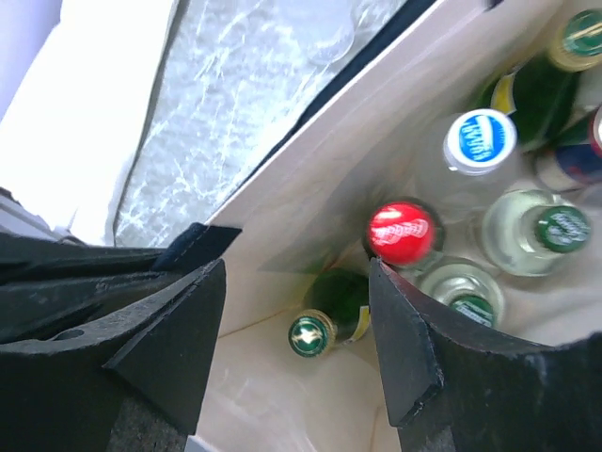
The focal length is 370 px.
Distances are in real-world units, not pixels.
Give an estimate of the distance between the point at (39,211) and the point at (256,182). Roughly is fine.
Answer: roughly 47 centimeters
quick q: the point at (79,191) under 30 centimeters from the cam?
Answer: no
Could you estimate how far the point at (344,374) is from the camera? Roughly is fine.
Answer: 28 centimeters from the camera.
